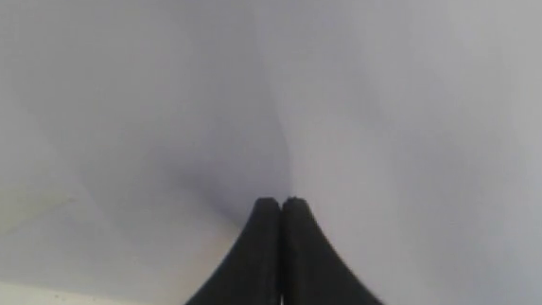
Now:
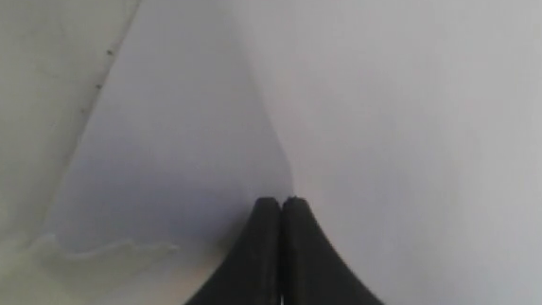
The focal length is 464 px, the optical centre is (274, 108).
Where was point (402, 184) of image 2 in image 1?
[357, 149]
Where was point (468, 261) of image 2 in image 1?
[452, 239]
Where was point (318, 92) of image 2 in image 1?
[241, 45]
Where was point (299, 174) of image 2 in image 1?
[224, 133]
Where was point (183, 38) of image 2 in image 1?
out of view
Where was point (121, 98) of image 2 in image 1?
[4, 46]
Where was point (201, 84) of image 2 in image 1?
[96, 33]
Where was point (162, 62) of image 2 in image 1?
[47, 8]
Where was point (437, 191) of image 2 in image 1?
[405, 159]
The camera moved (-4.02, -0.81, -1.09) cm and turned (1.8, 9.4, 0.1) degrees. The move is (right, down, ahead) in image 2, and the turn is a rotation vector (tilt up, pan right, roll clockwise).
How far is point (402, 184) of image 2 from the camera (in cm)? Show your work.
Same point in image 1: (357, 149)
Lens distortion: small
Corrected for the turn = (357, 149) rotated by (-1.8, -9.4, -0.1) degrees = (280, 163)
Parallax in x = 280 - 402 = -122 px
Pixels from centre = 280 - 274 = 6 px
Depth = (focal length × move right - pixels from centre × move ahead) / parallax = (464 × (-4.02) - 6 × (-1.09)) / (-122) = (-1865.28 - (-6.54)) / (-122) = -1858.74 / (-122) = 15.2 cm
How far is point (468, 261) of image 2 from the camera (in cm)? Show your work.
Same point in image 1: (452, 239)
Lens distortion: small
Corrected for the turn = (452, 239) rotated by (-1.8, -9.4, -0.1) degrees = (371, 248)
Parallax in x = 371 - 468 = -97 px
Pixels from centre = 371 - 274 = 97 px
Depth = (focal length × move right - pixels from centre × move ahead) / parallax = (464 × (-4.02) - 97 × (-1.09)) / (-97) = (-1865.28 - (-105.73)) / (-97) = -1759.55 / (-97) = 18.1 cm
